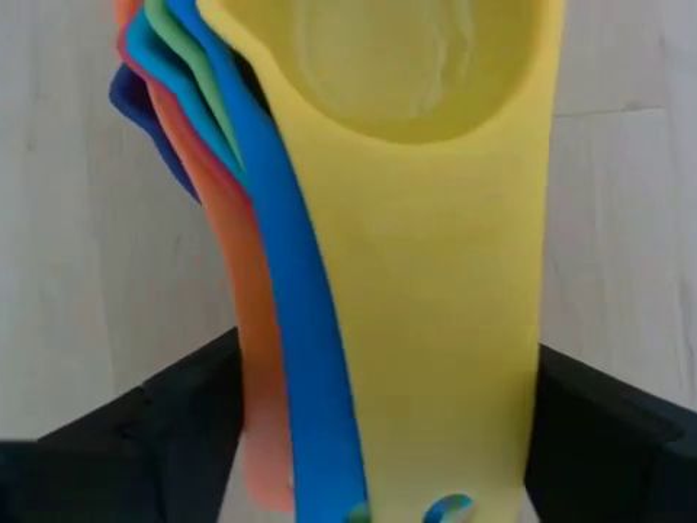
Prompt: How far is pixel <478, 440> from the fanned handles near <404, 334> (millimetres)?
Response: 25

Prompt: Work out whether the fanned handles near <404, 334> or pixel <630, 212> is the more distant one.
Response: pixel <630, 212>

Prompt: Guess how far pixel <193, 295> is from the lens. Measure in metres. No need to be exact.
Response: 0.14

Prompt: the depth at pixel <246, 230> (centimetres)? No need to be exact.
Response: 8

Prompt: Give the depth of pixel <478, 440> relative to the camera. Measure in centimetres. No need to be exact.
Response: 9

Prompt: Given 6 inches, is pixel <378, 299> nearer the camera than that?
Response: yes

